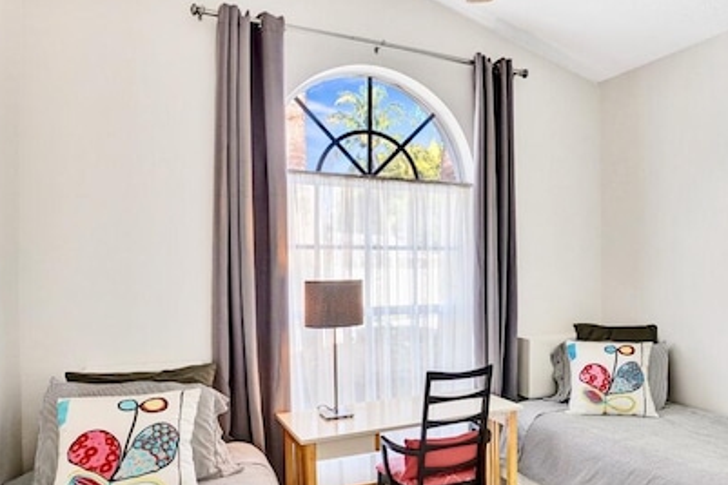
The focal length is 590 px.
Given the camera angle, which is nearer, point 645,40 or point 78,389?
point 78,389

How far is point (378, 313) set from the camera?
3383 millimetres

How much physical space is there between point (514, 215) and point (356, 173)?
1.02 m

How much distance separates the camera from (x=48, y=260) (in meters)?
2.81

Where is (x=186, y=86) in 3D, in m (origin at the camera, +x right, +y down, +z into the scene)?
(-0.85, -0.76, 3.07)

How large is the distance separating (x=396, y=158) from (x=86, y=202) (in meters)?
1.65

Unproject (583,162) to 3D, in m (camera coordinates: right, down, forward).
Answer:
(1.54, -0.56, 3.95)

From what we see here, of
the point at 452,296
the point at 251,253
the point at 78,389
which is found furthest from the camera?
the point at 452,296

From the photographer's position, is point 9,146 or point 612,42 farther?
point 612,42

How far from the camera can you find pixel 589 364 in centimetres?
317

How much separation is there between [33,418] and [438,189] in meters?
2.32

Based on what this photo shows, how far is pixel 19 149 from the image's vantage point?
9.15 ft

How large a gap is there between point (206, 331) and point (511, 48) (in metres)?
2.56

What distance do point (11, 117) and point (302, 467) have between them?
1923 mm

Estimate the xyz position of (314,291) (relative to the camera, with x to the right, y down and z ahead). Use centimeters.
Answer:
(-22, 24, 287)

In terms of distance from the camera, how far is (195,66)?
309 cm

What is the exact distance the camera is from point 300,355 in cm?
320

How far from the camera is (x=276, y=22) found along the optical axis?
3142mm

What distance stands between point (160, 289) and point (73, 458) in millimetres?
945

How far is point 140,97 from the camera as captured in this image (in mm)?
3000

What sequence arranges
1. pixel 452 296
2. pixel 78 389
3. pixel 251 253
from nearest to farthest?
pixel 78 389 → pixel 251 253 → pixel 452 296

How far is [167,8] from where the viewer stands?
307cm

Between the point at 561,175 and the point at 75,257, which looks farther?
the point at 561,175
